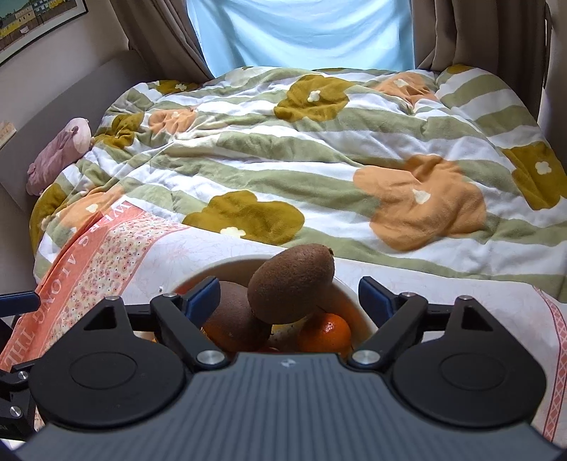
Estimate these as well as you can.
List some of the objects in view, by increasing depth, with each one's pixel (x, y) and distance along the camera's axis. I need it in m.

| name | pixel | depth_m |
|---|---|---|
| brown kiwi fruit | [288, 287] | 0.122 |
| orange tangerine | [323, 332] | 0.158 |
| brown kiwi fruit | [233, 326] | 0.171 |
| white bowl | [340, 300] | 0.173 |
| floral striped blanket | [448, 173] | 0.481 |
| brown curtain | [162, 32] | 1.061 |

